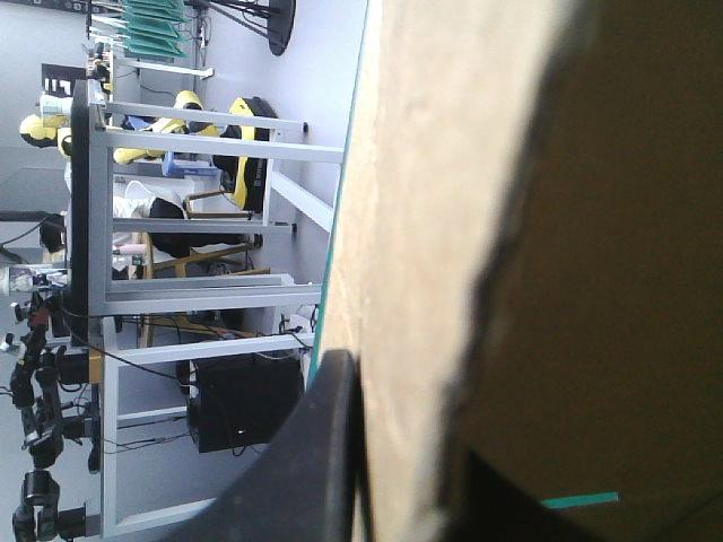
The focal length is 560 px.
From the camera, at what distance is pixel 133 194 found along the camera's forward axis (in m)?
3.461

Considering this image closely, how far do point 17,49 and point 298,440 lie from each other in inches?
203.67

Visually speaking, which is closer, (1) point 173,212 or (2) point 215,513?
(2) point 215,513

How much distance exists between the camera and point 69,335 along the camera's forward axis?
1.728 metres

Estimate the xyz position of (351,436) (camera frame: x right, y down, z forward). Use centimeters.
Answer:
(-0.1, 3.1, 8.9)

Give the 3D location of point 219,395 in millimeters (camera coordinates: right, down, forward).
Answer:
(-514, 574, 2102)

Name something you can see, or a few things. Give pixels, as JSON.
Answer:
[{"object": "board", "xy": [429, 226]}]

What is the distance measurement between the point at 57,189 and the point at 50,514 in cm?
327.2

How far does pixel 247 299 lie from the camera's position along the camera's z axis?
1763 mm

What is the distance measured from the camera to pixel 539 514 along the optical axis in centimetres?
6.2

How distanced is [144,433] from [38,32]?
140.10 inches

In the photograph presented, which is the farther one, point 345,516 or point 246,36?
point 246,36

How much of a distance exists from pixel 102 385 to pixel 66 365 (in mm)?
126

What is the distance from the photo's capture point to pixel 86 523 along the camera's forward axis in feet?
6.130

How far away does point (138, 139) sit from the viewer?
1654mm

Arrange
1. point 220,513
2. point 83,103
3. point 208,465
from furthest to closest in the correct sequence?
point 208,465 → point 83,103 → point 220,513

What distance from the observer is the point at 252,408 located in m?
2.163

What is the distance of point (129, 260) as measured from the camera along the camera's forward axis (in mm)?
3236
